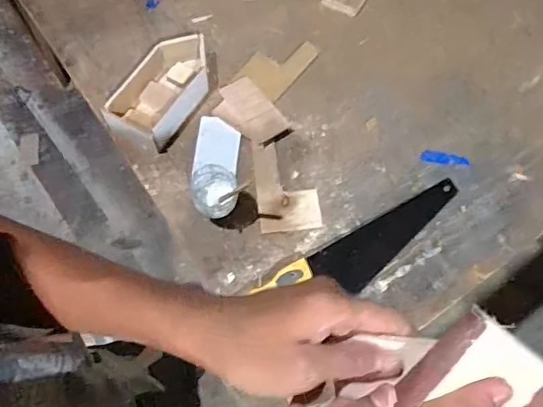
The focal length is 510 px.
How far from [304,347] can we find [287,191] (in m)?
0.503

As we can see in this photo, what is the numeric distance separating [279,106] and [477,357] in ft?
2.087

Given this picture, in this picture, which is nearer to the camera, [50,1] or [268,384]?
[268,384]

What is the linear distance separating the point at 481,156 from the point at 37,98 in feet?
4.831

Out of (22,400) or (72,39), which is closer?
(22,400)

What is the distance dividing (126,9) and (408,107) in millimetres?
542

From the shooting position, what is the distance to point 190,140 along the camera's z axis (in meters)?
0.816

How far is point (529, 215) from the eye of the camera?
0.758 metres

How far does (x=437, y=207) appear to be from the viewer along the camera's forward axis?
2.523 feet

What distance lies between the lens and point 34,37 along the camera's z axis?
1802 millimetres

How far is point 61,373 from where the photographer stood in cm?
32.5

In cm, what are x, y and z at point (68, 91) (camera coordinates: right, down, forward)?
(-68.4, -37.8, 171.5)

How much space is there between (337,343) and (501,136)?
0.678 metres

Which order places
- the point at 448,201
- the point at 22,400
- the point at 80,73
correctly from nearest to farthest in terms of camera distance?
the point at 22,400 → the point at 448,201 → the point at 80,73

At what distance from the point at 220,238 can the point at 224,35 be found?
386 mm

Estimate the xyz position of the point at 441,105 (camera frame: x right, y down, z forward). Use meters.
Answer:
(0.294, -0.169, 0.877)

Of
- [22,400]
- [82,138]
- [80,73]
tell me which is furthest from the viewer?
[82,138]

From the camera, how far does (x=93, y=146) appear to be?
5.468 feet

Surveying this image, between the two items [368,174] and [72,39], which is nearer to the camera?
[368,174]

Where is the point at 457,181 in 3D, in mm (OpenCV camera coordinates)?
(288, -34, 786)

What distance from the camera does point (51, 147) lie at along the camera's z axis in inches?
65.66

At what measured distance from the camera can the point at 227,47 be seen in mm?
902

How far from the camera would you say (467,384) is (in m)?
0.267
